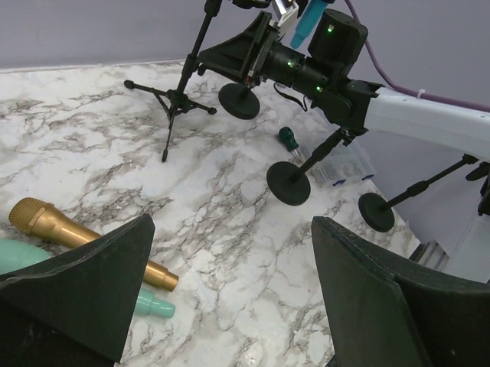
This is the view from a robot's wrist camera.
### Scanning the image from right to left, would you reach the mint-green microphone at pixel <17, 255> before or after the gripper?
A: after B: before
A

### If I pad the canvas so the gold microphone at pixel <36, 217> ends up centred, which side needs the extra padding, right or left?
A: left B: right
A

